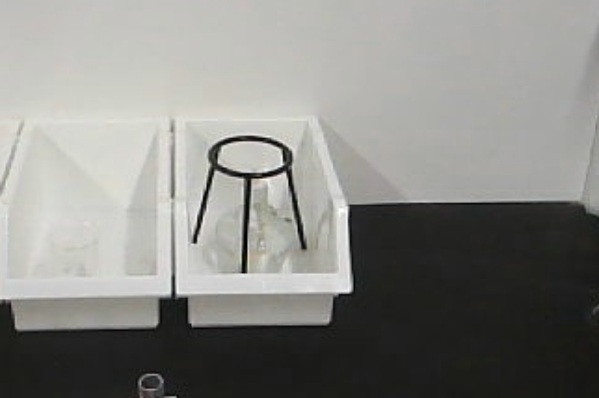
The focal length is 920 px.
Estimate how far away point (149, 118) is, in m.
0.976
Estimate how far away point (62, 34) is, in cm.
93.9
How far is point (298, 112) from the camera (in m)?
0.979
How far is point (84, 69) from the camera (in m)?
0.956
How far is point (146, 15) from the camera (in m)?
0.935
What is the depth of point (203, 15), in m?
0.939
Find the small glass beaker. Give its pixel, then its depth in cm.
(75, 242), 94.6 cm
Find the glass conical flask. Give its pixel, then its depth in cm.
(270, 248), 91.6 cm
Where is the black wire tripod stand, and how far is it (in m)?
(285, 168), 0.987 m
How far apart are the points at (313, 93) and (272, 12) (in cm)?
10.1
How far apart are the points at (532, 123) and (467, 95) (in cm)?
8.8
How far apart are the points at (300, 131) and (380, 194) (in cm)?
12.9
